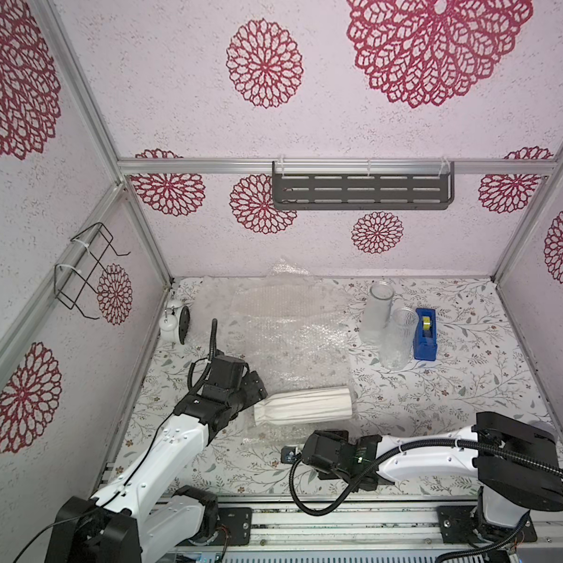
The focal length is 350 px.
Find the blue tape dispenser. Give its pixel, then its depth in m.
(425, 346), 0.981 m
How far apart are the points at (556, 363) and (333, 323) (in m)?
0.649
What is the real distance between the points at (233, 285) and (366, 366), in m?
0.537
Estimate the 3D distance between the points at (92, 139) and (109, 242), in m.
0.259
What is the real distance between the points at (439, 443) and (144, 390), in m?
0.799
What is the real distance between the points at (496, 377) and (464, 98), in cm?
73.2
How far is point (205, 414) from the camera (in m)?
0.585
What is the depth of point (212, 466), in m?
0.837
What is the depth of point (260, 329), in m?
1.053
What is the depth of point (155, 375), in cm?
99.6
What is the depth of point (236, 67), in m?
0.786
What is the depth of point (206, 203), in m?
1.046
